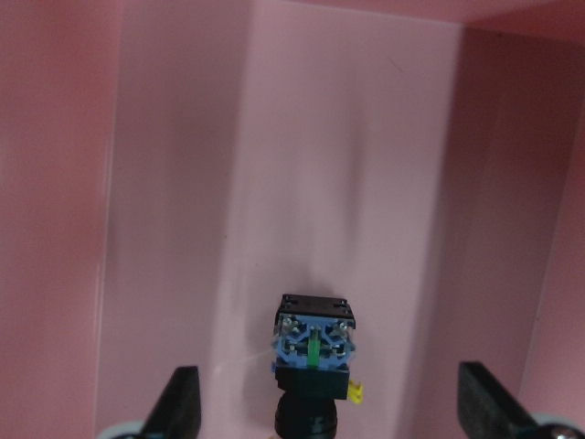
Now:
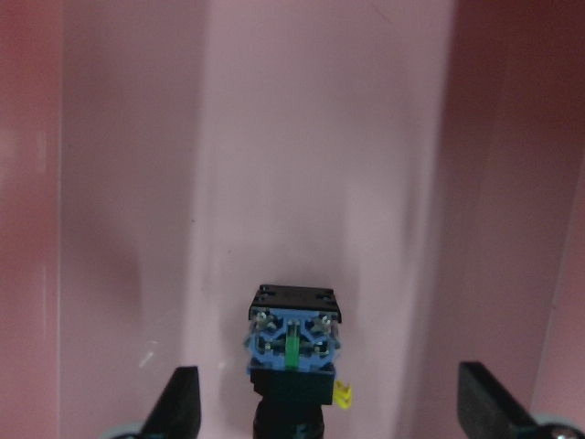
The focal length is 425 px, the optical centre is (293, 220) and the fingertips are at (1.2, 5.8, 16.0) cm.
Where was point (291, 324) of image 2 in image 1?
[313, 329]
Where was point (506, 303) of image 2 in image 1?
[497, 314]
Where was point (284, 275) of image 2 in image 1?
[304, 286]
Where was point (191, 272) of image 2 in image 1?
[222, 282]
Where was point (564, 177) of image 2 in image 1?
[549, 200]
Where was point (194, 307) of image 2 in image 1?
[223, 314]
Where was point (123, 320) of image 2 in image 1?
[160, 324]
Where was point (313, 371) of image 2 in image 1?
[331, 370]
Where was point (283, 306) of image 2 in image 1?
[306, 313]
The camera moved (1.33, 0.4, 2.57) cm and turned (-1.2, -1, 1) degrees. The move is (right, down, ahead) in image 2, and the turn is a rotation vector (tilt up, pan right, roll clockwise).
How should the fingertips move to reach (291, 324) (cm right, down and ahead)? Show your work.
In image 1: (313, 329)
Lens distortion: small
Corrected for the turn = (313, 329) rotated by (1.2, 1, -1) degrees = (322, 319)
Shift in x = 322 - 291 = 31 px
Pixels from centre = 322 - 293 = 29 px
Depth = (focal length · move right - pixels from centre · move ahead) / shift = (425 · 1.33 - 29 · 2.57) / 31 = (565.25 - 74.53) / 31 = 490.72 / 31 = 15.8 cm
Right of the camera = (x - centre x) · depth / focal length = (291 - 293) · 15.8 / 425 = -0.1 cm
Down from the camera = (y - centre y) · depth / focal length = (324 - 220) · 15.8 / 425 = 3.9 cm
From the fingertips = (right, down, depth) - fingertips = (-0.1, 3.9, 15.8) - (1.2, 5.8, 16.0) = (-1.3, -1.9, -0.2) cm
Would closing now pinch that exact spot? no
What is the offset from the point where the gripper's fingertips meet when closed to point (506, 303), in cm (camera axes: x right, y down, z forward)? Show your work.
In image 1: (497, 314)
Lens distortion: small
Corrected for the turn = (497, 314) rotated by (1.2, 1, -1) degrees = (507, 302)
Shift in x = 507 - 506 = 1 px, too small to triangulate
Estimated depth ≈ 18.4 cm
Right of the camera = (x - centre x) · depth / focal length = (506 - 293) · 18.4 / 425 = 9.2 cm
Down from the camera = (y - centre y) · depth / focal length = (303 - 220) · 18.4 / 425 = 3.6 cm
From the fingertips = (right, down, depth) - fingertips = (9.2, 3.6, 18.4) - (1.2, 5.8, 16.0) = (8.0, -2.2, 2.4) cm
Would closing now pinch that exact spot? no
